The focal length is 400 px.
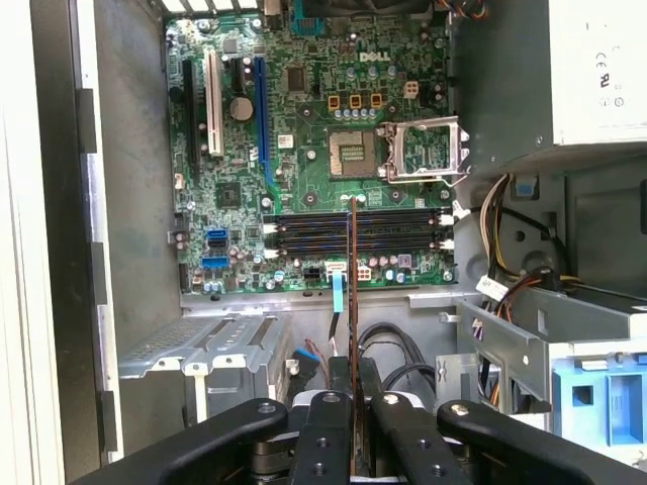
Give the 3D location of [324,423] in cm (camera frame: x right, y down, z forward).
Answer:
(0.0, 4.5, 10.0)

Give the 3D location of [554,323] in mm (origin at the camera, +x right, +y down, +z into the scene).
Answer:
(164, 55, 282)

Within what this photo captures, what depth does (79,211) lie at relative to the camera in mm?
198

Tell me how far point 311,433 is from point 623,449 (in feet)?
0.701

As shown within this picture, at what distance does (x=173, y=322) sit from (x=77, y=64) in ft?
0.684

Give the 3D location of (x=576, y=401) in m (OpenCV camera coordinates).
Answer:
(0.131, 0.081, 0.205)

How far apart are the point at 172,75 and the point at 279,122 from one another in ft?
0.336

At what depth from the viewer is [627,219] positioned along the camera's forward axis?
0.955ft

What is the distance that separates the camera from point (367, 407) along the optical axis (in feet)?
0.399

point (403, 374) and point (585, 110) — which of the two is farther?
point (403, 374)

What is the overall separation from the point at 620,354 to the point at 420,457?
18.6 centimetres

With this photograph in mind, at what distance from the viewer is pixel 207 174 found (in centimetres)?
35.1

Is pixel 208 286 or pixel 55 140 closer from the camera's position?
pixel 55 140

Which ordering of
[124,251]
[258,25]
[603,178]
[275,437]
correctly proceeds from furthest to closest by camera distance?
[258,25] > [603,178] > [124,251] > [275,437]

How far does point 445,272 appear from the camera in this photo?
0.356 m

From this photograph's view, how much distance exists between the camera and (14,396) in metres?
0.363

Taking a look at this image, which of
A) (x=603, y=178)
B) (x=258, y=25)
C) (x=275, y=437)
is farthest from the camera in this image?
(x=258, y=25)

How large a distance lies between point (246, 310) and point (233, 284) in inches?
1.19

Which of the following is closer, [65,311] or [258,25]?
[65,311]

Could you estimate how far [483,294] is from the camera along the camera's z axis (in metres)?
0.352

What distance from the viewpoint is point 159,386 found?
12.32 inches

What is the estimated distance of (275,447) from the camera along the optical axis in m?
0.104

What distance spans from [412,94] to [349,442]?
0.310 meters
